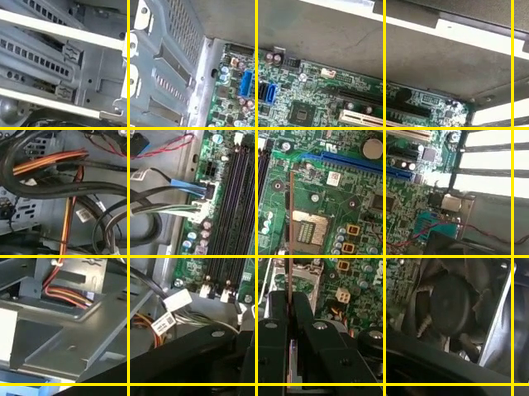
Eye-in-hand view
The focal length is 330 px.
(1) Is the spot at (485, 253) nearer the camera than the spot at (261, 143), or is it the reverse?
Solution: the spot at (485, 253)
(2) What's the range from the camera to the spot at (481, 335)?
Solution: 193 mm
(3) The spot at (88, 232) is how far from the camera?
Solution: 322 mm
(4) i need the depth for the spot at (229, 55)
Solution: 301 mm
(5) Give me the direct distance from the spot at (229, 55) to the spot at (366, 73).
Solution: 130 mm
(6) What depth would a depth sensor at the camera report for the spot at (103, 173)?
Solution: 324 mm
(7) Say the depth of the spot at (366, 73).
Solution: 306 mm
